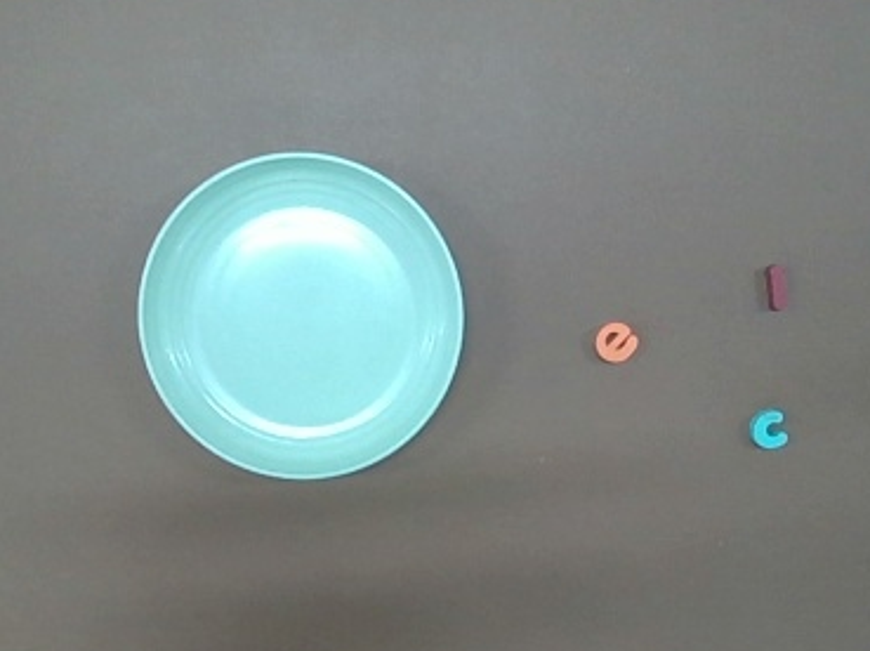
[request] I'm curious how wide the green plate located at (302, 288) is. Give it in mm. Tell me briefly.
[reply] The green plate located at (302, 288): about 195 mm.
